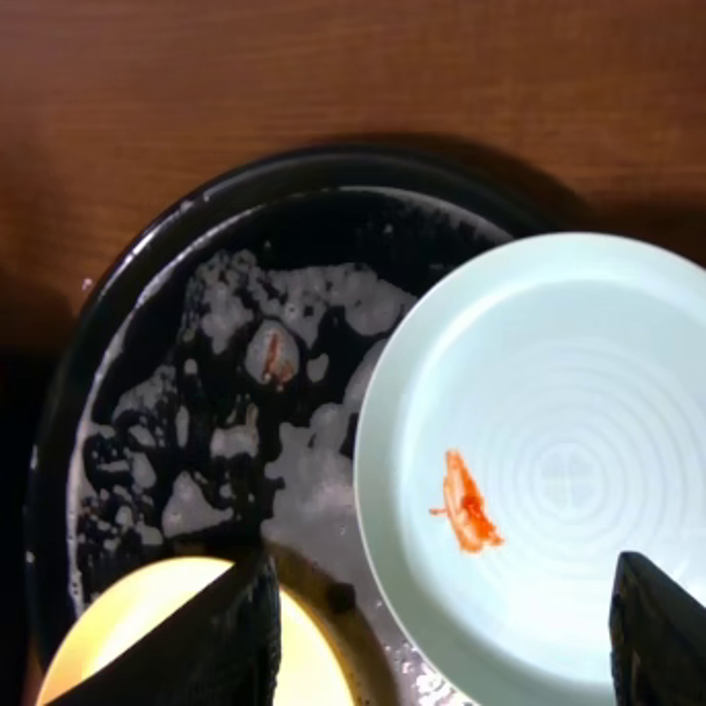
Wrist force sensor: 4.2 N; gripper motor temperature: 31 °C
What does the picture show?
A pale plate with an orange-red smear sits partly over a round black container of sudsy liquid on a wooden surface, with a yellowish round item and dark gripper fingers at the bottom.
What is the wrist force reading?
4.2 N
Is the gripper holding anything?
No, the gripper's fingers are apart and don't appear to be holding anything.
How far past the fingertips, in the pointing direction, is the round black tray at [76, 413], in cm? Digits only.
26.4
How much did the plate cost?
Can't tell from the photo.
